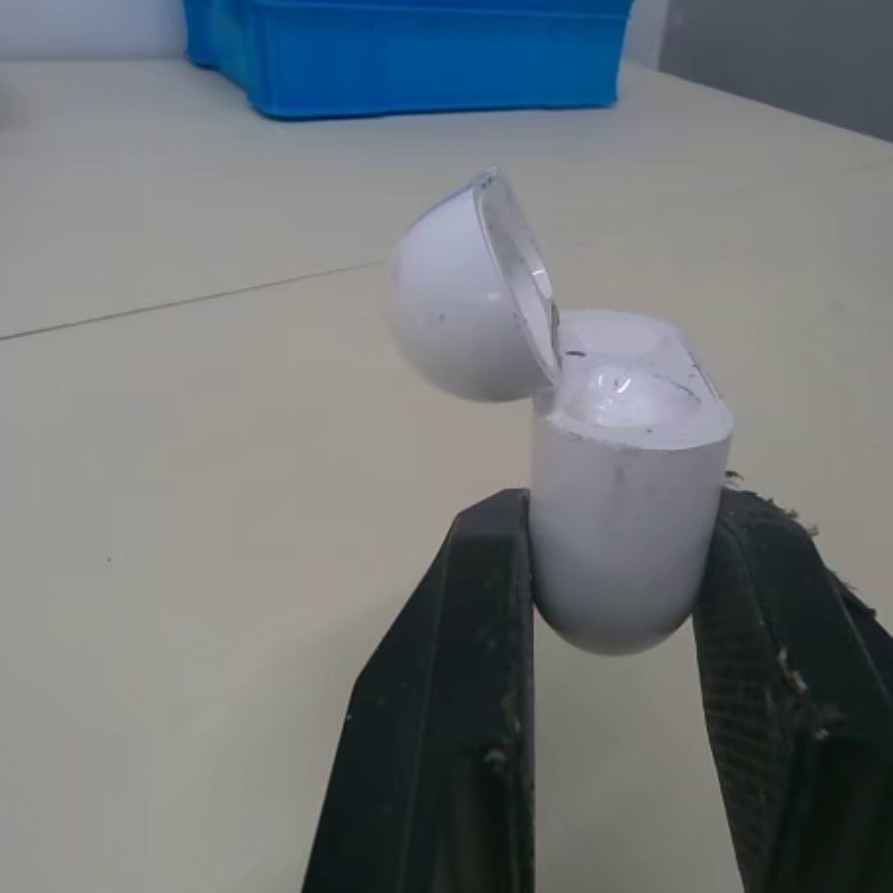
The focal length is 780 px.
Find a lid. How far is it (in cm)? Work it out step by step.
Position in the image: (464, 293)
Endpoints: (440, 203), (501, 402)
Size in the image = sqrt((501 - 440)^2 + (402 - 203)^2) = 208 px
Physical size ≈ 2.0 cm
Distance = focal length * physical size / size in the image = 780 * 2.0 / 208 = 7.5 cm
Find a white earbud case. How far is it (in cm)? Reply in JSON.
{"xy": [630, 491], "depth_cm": 7.3}
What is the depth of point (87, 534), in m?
0.179
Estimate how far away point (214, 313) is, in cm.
27.6
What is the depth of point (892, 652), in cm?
6.6
